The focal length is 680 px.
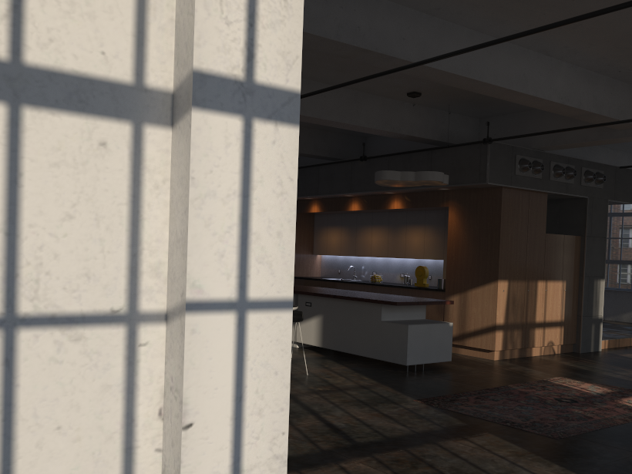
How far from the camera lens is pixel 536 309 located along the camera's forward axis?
1116cm

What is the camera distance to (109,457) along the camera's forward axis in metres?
2.08

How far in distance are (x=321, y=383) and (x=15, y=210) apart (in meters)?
6.63

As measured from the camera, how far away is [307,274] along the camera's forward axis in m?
15.2

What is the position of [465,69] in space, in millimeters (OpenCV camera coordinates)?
(1554, -1732, 7183)

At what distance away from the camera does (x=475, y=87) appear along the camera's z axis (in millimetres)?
7607

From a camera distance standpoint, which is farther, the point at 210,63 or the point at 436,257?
the point at 436,257

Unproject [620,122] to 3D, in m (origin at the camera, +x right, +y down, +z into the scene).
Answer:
(3.76, -1.42, 8.51)

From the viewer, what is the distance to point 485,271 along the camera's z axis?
35.3ft

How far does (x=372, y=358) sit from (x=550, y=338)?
10.8 ft

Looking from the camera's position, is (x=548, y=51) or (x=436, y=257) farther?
(x=436, y=257)

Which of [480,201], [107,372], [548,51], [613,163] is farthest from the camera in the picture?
[613,163]

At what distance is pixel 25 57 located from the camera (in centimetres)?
194

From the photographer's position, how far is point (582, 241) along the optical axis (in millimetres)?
11906

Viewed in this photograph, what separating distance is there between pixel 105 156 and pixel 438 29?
551 cm

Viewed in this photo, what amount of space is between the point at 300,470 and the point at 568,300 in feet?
26.9

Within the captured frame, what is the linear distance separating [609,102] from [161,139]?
8043 millimetres

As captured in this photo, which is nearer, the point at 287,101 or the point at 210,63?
the point at 210,63

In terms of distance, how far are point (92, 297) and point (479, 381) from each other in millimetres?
7454

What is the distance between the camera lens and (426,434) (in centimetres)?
601

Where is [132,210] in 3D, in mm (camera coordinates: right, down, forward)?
(-567, -80, 2125)

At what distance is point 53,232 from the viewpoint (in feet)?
6.50

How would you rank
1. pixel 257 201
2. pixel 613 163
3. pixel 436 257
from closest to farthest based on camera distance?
pixel 257 201, pixel 436 257, pixel 613 163
